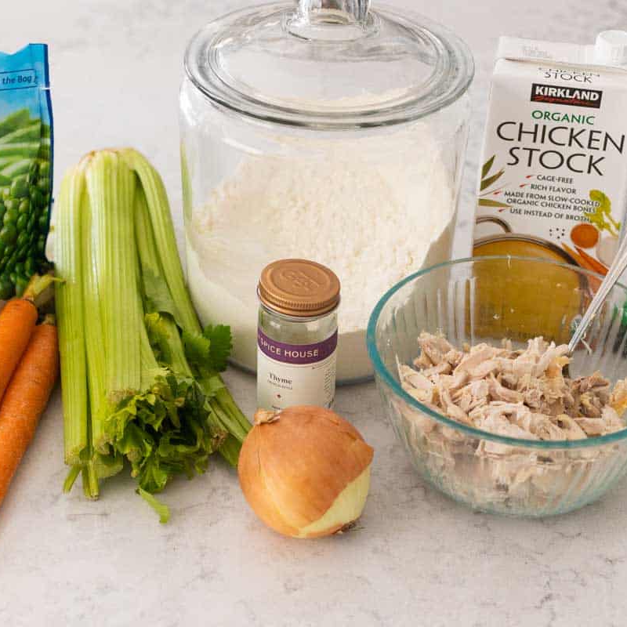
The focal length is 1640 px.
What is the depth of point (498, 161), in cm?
112.8
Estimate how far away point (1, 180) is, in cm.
114.5
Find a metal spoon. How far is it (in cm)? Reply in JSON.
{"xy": [622, 259], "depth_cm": 108.4}
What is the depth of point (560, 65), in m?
1.10
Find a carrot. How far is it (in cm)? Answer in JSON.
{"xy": [6, 442], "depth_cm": 107.8}
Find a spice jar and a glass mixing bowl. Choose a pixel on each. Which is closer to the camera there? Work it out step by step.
Spice jar: at (295, 335), depth ~ 105.2 cm
Glass mixing bowl: at (523, 319), depth ~ 117.2 cm
Comparison: 105.2 < 117.2
Closer to the camera: spice jar
